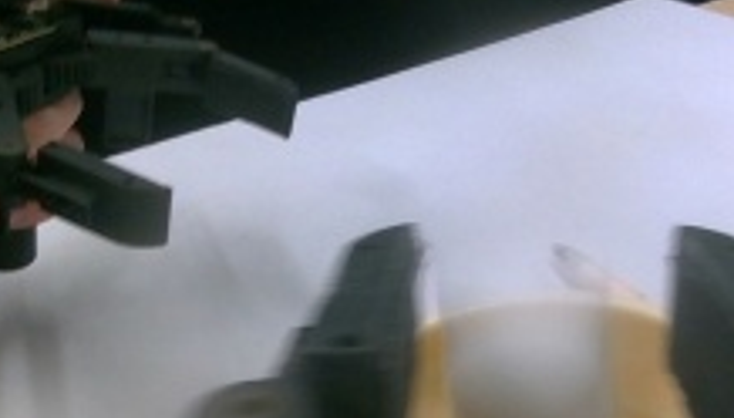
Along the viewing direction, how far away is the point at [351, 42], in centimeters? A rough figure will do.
90 cm
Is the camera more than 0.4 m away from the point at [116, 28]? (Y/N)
N
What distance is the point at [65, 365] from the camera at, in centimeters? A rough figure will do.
33 cm
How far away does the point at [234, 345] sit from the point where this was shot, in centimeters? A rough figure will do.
31 cm
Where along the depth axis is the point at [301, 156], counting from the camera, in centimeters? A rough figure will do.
46 cm
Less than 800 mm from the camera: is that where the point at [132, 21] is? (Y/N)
Y
